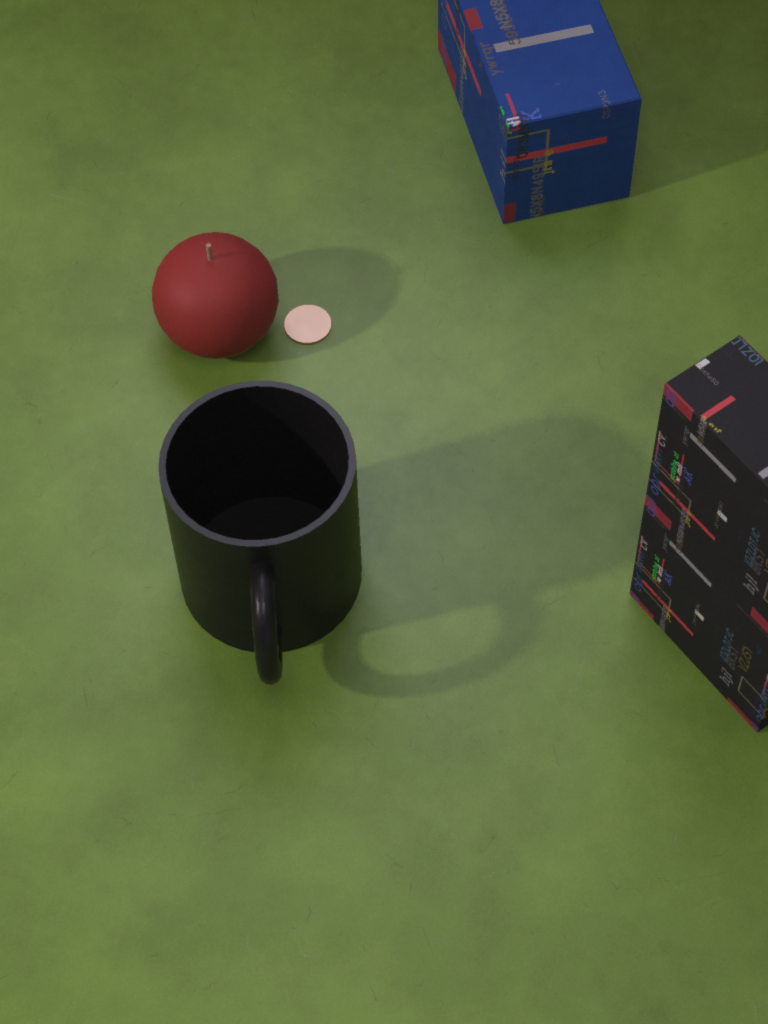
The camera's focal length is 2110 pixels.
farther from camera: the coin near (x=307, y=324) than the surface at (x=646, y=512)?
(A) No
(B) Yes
B
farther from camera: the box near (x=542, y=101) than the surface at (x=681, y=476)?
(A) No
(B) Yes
B
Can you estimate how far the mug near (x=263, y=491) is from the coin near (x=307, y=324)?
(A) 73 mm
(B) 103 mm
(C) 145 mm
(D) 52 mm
B
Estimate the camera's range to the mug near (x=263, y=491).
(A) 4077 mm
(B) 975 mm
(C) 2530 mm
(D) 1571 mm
B
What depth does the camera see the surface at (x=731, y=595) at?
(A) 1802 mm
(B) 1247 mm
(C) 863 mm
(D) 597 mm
C
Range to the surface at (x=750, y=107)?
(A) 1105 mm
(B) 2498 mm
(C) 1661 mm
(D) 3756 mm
A
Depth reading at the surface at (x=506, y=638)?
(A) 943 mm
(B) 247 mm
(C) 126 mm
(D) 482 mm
A
